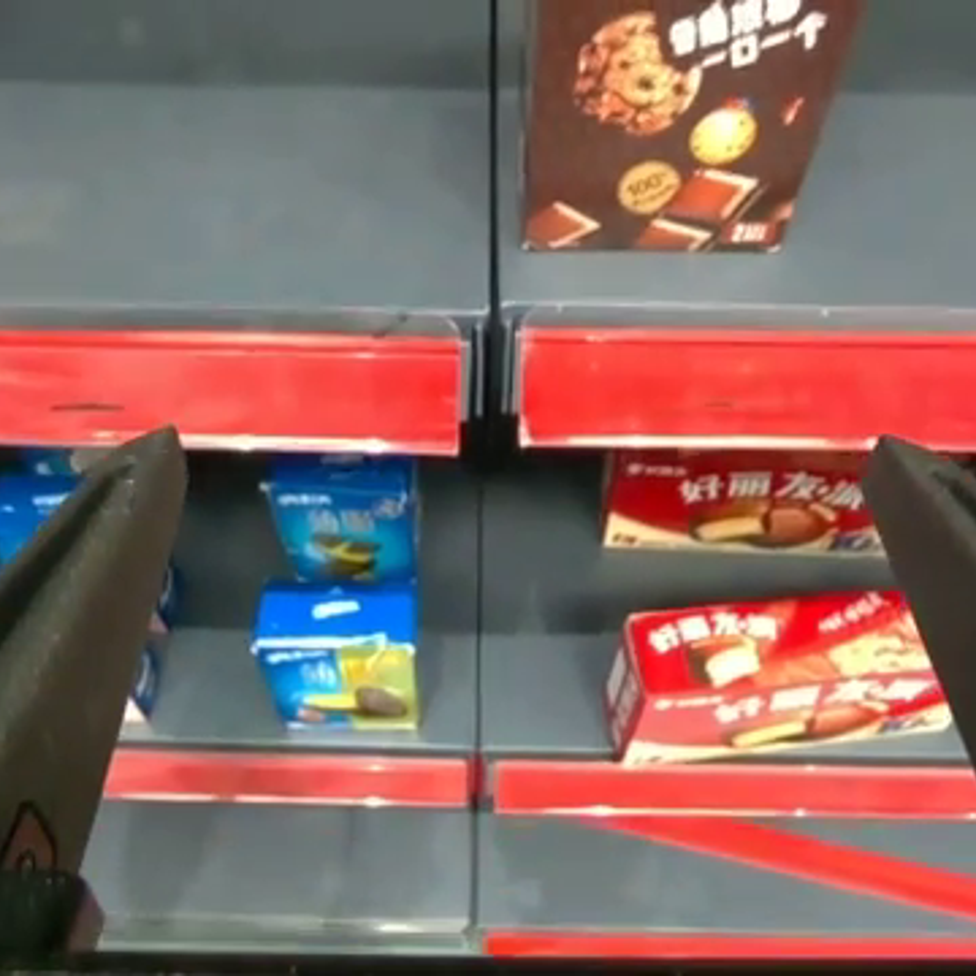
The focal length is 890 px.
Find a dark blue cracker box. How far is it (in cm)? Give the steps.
Pixel: (337, 633)
Edge pixels: (256, 656), (413, 656)
Apparent size = 413 - 256 = 157 px
Actual size ≈ 9.2 cm
Distance from the camera = focal length × actual size / apparent size = 890 × 9.2 / 157 = 52.2 cm
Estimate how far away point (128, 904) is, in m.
0.852
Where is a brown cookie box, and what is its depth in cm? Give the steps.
Pixel: (684, 85)
Edge pixels: (527, 126), (820, 126)
Apparent size = 820 - 527 = 293 px
Actual size ≈ 8.5 cm
Distance from the camera = focal length × actual size / apparent size = 890 × 8.5 / 293 = 25.8 cm
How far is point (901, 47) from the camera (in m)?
0.372
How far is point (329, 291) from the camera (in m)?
0.285
